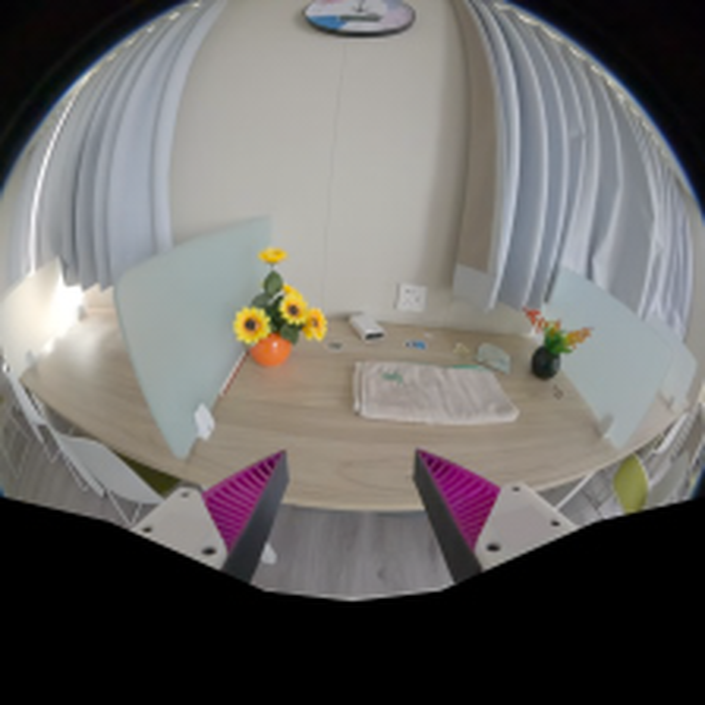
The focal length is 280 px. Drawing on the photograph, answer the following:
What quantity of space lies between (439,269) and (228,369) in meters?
0.663

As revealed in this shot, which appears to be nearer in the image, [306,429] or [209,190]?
[306,429]

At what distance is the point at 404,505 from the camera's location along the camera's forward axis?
0.379 m

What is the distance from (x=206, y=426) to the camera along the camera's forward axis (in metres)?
0.436

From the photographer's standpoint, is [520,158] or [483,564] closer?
[483,564]

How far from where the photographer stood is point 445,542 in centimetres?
8.7

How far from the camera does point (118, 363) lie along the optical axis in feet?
1.865

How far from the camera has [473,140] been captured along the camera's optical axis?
0.535m

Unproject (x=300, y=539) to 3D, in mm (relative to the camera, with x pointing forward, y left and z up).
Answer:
(1004, 234, -842)

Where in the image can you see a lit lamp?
(67, 303)

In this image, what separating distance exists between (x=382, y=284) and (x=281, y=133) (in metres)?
0.567

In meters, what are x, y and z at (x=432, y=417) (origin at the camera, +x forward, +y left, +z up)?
(0.527, -0.160, -0.131)

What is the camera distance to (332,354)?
0.714 m

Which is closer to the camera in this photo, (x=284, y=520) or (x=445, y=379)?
(x=445, y=379)

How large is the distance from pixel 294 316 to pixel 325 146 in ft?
1.663

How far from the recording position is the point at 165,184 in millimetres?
559

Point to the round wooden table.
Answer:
(316,435)

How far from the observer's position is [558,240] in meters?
0.651

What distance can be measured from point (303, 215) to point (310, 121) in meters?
0.301
